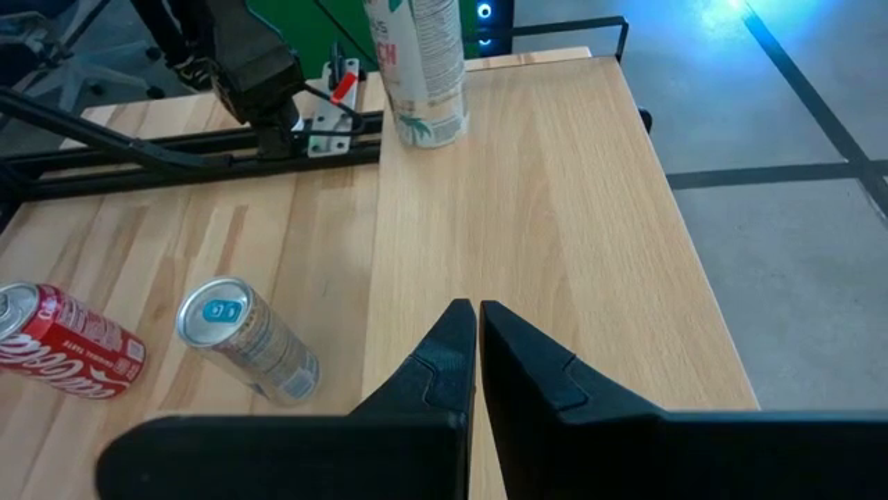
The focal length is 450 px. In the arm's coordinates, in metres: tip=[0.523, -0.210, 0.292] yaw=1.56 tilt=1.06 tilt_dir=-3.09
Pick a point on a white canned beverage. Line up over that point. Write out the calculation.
White canned beverage: at (229, 325)
Spot straight below the gripper: (494, 470)
Error right in the image ≈ -0.164 m
Error up in the image ≈ 0.091 m
Image right, in the arm's axes = (cos(yaw), sin(yaw)) = (cos(1.56), sin(1.56)) = (0.011, 1.000)
Image up, in the arm's axes = (-sin(yaw), cos(yaw)) = (-1.000, 0.011)
Move = error right · image right + error up · image up = -0.164 · (0.011, 1.000) + 0.091 · (-1.000, 0.011) = (-0.093, -0.163) m
Target = tip + move = (0.523, -0.210) + (-0.093, -0.163) = (0.430, -0.373) m
Distance to move = √((-0.093)² + (-0.163)²) = 0.188 m
Lined up to begin with (within 0.02 m)? 0.188 ≥ 0.02, so no
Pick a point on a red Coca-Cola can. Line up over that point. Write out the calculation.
Red Coca-Cola can: at (65, 346)
Spot straight below the gripper: (494, 470)
Error right in the image ≈ -0.326 m
Error up in the image ≈ 0.107 m
Image right, in the arm's axes = (cos(yaw), sin(yaw)) = (cos(1.56), sin(1.56)) = (0.011, 1.000)
Image up, in the arm's axes = (-sin(yaw), cos(yaw)) = (-1.000, 0.011)
Move = error right · image right + error up · image up = -0.326 · (0.011, 1.000) + 0.107 · (-1.000, 0.011) = (-0.111, -0.325) m
Target = tip + move = (0.523, -0.210) + (-0.111, -0.325) = (0.412, -0.535) m
Distance to move = √((-0.111)² + (-0.325)²) = 0.343 m
Lined up to begin with (within 0.02 m)? 0.343 ≥ 0.02, so no
